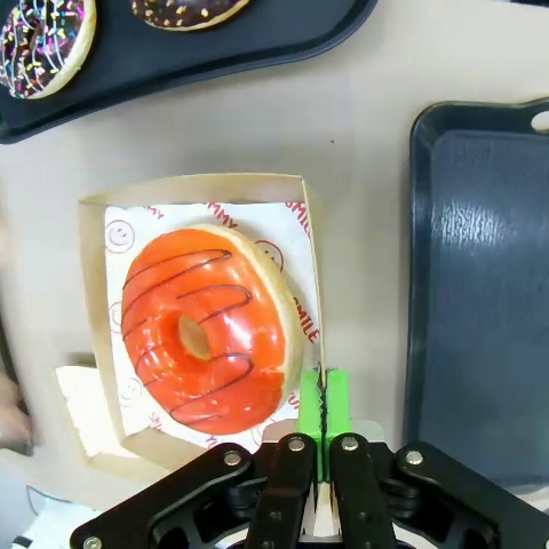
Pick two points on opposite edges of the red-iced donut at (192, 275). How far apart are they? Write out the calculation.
True size ≈ 9.0 cm
Edges: (168, 234), (255, 424)
Apparent size = sqrt((255 - 168)^2 + (424 - 234)^2) = 209 px
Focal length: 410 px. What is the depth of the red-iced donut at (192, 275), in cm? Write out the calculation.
Depth = focal length * true size / apparent size = 410 * 9.0 / 209 = 17.7 cm
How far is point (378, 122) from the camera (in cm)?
31.3
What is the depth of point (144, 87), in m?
0.31
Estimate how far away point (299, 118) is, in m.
0.32
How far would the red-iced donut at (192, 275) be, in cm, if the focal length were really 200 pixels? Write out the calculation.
Depth = focal length * true size / apparent size = 200 * 9.0 / 209 = 8.6 cm
